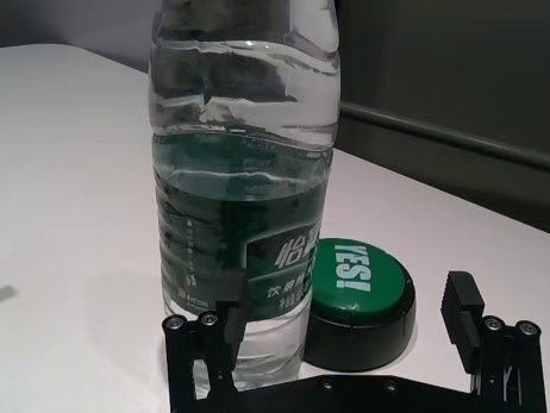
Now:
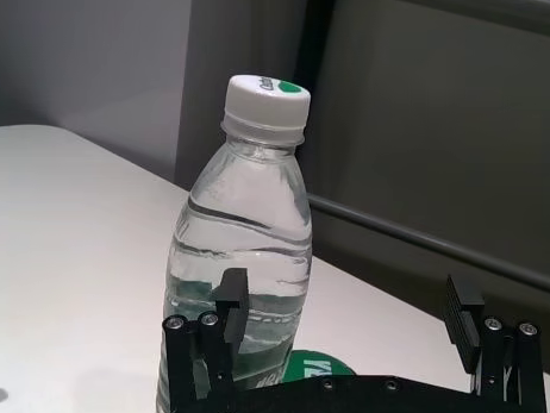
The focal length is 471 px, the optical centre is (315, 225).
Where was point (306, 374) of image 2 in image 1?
[336, 259]
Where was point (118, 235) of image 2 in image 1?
[129, 141]
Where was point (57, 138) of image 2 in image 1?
[64, 55]
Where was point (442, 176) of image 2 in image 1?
[479, 82]
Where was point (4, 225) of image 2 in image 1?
[9, 136]
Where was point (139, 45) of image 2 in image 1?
out of view
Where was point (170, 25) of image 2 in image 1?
out of view
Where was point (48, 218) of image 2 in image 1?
[55, 128]
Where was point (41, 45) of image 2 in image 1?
out of view
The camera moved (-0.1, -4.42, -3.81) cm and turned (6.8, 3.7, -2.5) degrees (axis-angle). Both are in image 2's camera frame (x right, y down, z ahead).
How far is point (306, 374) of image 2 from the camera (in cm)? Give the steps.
Same point in image 1: (336, 259)
Lens distortion: small
With the camera's turn undone = (336, 259) rotated by (-6.8, -3.7, 2.5) degrees = (303, 316)
Disparity in y = 316 - 374 = -58 px
Pixels from centre = 316 - 225 = 91 px
Depth = (focal length * move down - pixels from centre * move ahead) / disparity = (471 * (-4.42) - 91 * (-3.81)) / (-58) = (-2081.82 - (-346.71)) / (-58) = -1735.11 / (-58) = 29.9 cm
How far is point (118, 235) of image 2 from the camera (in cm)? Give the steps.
Same point in image 1: (129, 141)
Lens distortion: small
With the camera's turn undone = (129, 141) rotated by (-6.8, -3.7, 2.5) degrees = (99, 187)
Disparity in y = 187 - 235 = -48 px
Pixels from centre = 187 - 225 = -38 px
Depth = (focal length * move down - pixels from centre * move ahead) / disparity = (471 * (-4.42) - (-38) * (-3.81)) / (-48) = (-2081.82 - 144.78) / (-48) = -2226.6 / (-48) = 46.4 cm
